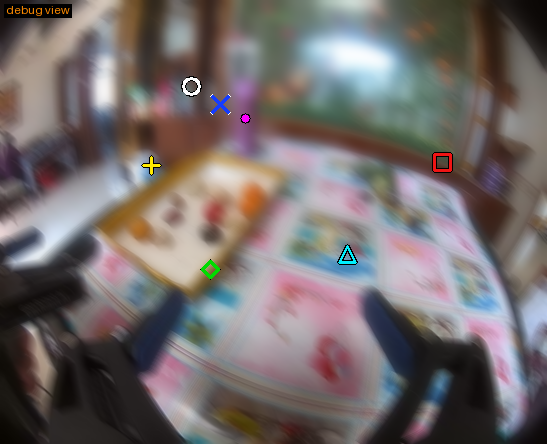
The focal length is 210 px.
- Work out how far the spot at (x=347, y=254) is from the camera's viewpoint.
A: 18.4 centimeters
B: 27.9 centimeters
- B
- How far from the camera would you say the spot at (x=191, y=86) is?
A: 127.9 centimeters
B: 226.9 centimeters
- A
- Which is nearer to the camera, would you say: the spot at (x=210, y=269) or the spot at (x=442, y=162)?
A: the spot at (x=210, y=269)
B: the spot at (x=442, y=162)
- A
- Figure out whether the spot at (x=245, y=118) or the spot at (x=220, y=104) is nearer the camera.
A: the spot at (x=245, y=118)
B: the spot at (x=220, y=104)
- A
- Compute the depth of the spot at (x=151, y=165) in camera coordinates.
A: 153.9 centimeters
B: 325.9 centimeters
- A
